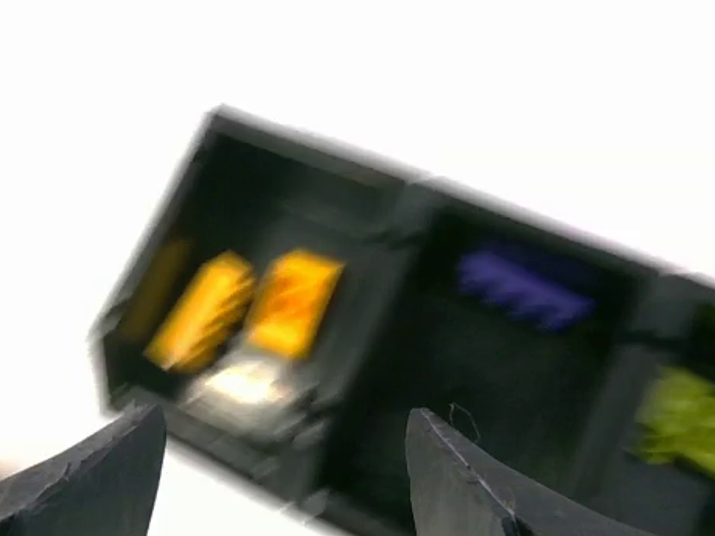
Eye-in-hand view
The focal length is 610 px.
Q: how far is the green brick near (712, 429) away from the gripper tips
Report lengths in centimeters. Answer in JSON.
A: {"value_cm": 26.3}
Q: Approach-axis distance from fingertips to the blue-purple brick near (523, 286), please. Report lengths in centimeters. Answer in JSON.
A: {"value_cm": 14.5}
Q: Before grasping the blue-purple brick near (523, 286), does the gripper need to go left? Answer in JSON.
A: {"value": false}
